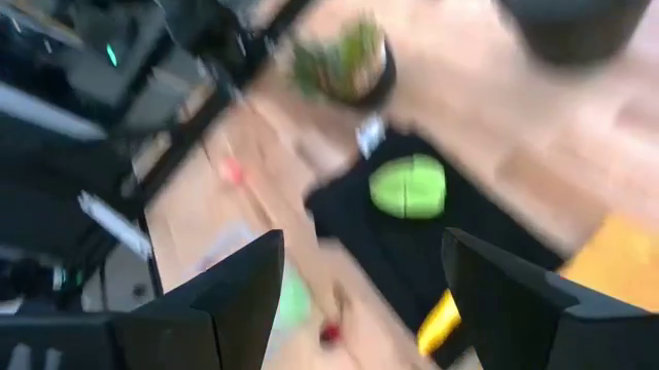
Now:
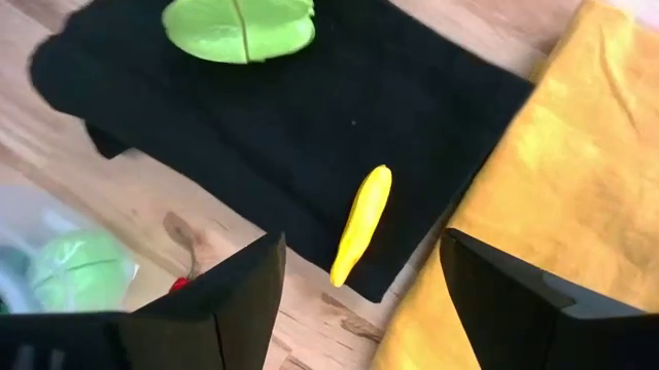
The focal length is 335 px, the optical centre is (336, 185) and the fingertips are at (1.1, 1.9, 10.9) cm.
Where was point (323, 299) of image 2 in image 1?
[412, 368]
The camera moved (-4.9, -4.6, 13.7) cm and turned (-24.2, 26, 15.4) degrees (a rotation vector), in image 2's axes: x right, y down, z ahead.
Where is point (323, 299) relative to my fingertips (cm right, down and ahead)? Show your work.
In image 1: (412, 368)
Lens distortion: small
With the camera's turn undone = (412, 368) rotated by (24.2, -26, -15.4) degrees = (280, 206)
Disparity in y = 206 - 299 = -93 px
Pixels from centre = 206 - 185 = 21 px
Depth = (focal length × move down - pixels from centre × move ahead) / disparity = (335 × (-4.6) - 21 × 13.7) / (-93) = (-1541 - 287.7) / (-93) = -1828.7 / (-93) = 19.7 cm
Right of the camera = (x - centre x) × depth / focal length = (323 - 336) × 19.7 / 335 = -0.8 cm
Down from the camera = (y - centre y) × depth / focal length = (299 - 185) × 19.7 / 335 = 6.7 cm
Offset = (right, down, depth) - fingertips = (-0.8, 6.7, 19.7) - (1.1, 1.9, 10.9) = (-1.9, 4.8, 8.8) cm
Would the fingertips close on that exact spot? no
